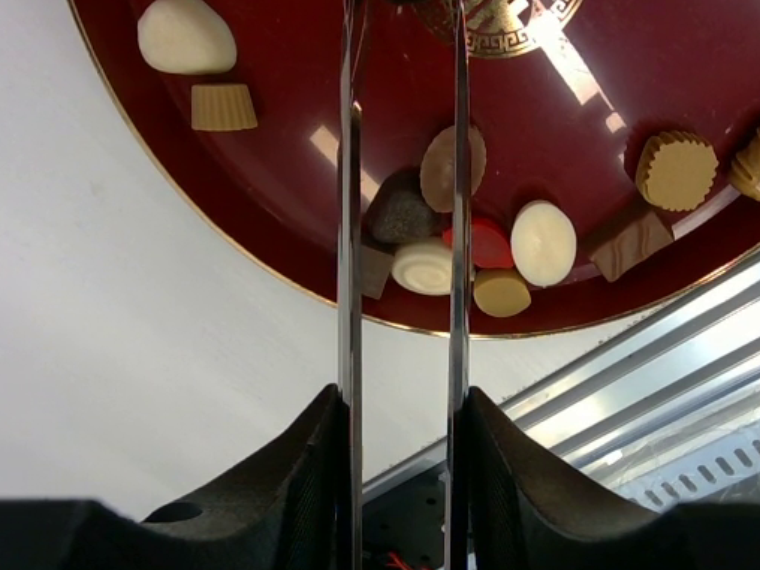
Q: If the camera were pointing due north, would the gold emblem be east or west of the dark chocolate at (635, 235)?
A: west
Q: If you swept your eyes down from the top edge of the picture, which of the gold emblem or the white chocolate at (542, 232) would you come to first?
A: the gold emblem
Q: Asked which side of the dark chocolate at (635, 235) the gold emblem is on, which answer would be the truth, left or right?
A: left
Q: If the image were mistakenly rotated 180 degrees, which side of centre would the red plate at (694, 50) land on, right or left?
A: left
